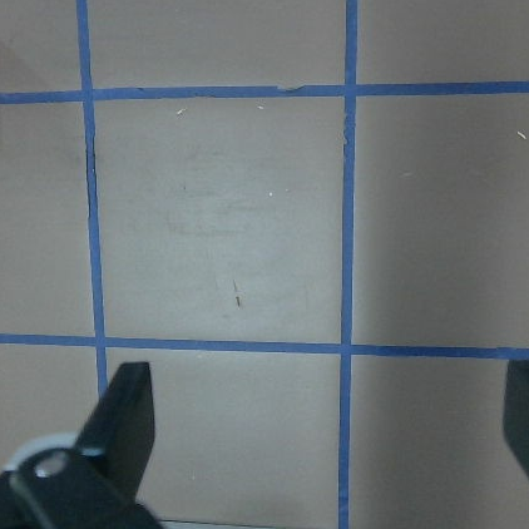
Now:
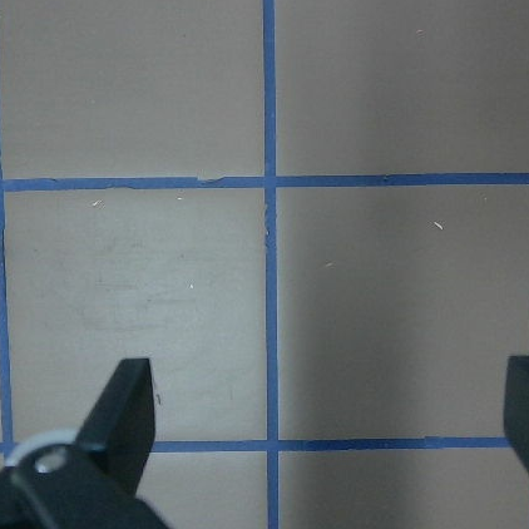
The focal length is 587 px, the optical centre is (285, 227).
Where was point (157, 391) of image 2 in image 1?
[236, 294]
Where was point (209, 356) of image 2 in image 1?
[287, 262]
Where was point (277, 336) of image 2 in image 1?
[353, 245]
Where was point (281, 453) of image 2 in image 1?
[354, 356]
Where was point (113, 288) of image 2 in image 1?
[196, 195]
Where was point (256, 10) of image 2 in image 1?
out of view
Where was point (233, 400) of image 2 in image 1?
[309, 305]
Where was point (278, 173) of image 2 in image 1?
[359, 82]
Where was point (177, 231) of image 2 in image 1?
[257, 140]
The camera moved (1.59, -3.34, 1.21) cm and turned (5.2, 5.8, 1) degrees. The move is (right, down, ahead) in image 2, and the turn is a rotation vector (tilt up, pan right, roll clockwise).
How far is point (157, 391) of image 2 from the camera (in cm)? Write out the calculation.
Match in image 1: (236, 294)
Lens distortion: small
With the camera's turn undone = (236, 294) rotated by (-5.2, -5.8, -1) degrees = (176, 351)
Parallax in y = 351 − 391 = -40 px
Pixels from centre = 351 − 227 = 124 px
Depth = (focal length × move down − pixels from centre × move ahead) ÷ parallax = (587 × (-3.34) − 124 × 1.21) ÷ (-40) = (-1960.58 − 150.04) ÷ (-40) = -2110.62 ÷ (-40) = 52.8 cm
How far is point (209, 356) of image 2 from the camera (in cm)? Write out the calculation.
Match in image 1: (287, 262)
Lens distortion: small
With the camera's turn undone = (287, 262) rotated by (-5.2, -5.8, -1) degrees = (228, 317)
Parallax in y = 317 − 356 = -39 px
Pixels from centre = 317 − 227 = 90 px
Depth = (focal length × move down − pixels from centre × move ahead) ÷ parallax = (587 × (-3.34) − 90 × 1.21) ÷ (-39) = (-1960.58 − 108.9) ÷ (-39) = -2069.48 ÷ (-39) = 53.1 cm
